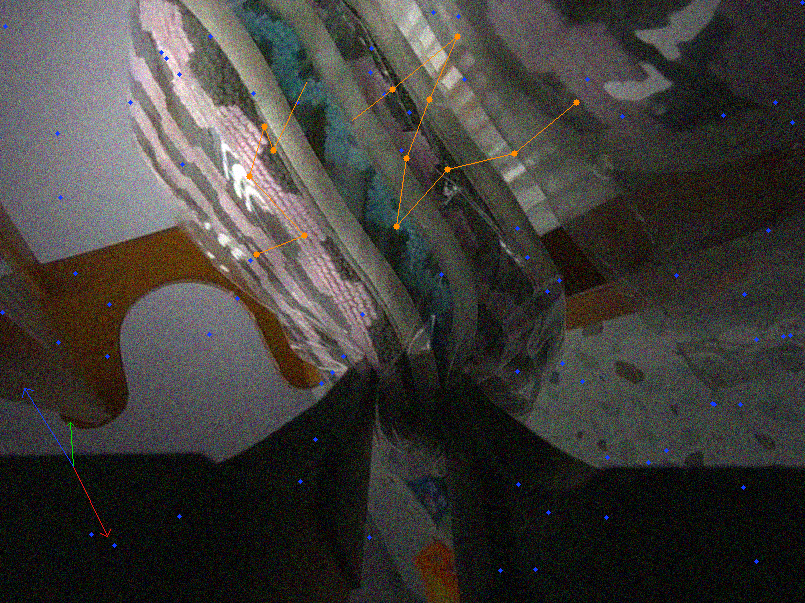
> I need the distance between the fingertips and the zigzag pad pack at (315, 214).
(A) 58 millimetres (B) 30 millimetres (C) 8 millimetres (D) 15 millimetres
A
